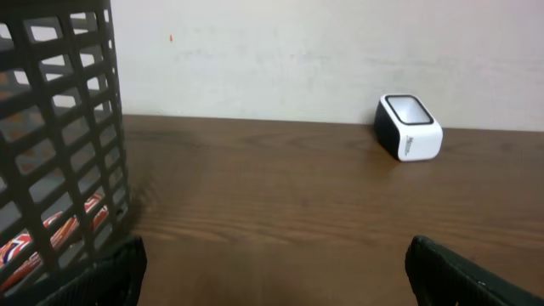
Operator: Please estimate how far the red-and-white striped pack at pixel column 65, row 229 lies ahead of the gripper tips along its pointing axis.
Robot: Approx. 0.085 m
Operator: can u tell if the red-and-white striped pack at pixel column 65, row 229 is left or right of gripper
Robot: Left
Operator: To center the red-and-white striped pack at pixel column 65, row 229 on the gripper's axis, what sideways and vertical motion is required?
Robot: 0.154 m to the left, then 0.068 m down
